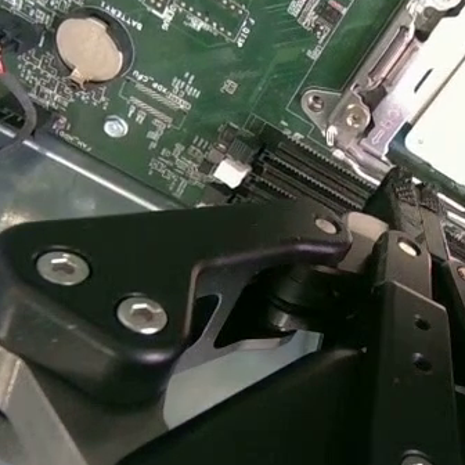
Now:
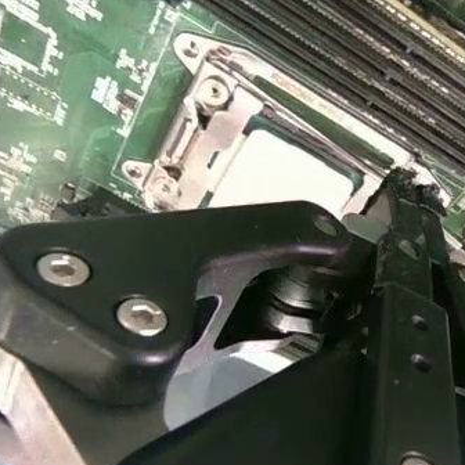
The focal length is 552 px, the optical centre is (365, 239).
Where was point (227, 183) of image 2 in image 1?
[433, 110]
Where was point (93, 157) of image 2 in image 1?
[270, 87]
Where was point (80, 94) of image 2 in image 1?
[275, 7]
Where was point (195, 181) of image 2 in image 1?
[395, 110]
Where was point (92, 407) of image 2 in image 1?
on the gripper
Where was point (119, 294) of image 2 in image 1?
on the gripper
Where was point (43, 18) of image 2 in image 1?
out of view
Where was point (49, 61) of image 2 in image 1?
out of view
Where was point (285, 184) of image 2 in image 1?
out of view
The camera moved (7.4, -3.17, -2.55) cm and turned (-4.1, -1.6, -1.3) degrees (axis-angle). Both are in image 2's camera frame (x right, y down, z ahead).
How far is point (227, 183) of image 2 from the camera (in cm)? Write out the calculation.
Same point in image 1: (433, 110)
Lens distortion: small
Without the rotation = (433, 110) rotated by (4.1, 1.6, 1.3) degrees = (454, 69)
Parallax in x = 454 - 227 = 227 px
Pixels from centre = 454 - 365 = 89 px
Depth = (focal length * move right - pixels from centre * move ahead) / parallax = (552 * 7.4 - 89 * (-2.55)) / 227 = (4084.8 - (-226.95)) / 227 = 4311.75 / 227 = 19.0 cm
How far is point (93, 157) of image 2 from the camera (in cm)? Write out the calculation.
Same point in image 1: (270, 87)
Lens distortion: small
Without the rotation = (270, 87) rotated by (4.1, 1.6, 1.3) degrees = (288, 42)
Parallax in x = 288 - 93 = 195 px
Pixels from centre = 288 - 365 = -77 px
Depth = (focal length * move right - pixels from centre * move ahead) / parallax = (552 * 7.4 - (-77) * (-2.55)) / 195 = (4084.8 - 196.35) / 195 = 3888.45 / 195 = 19.9 cm
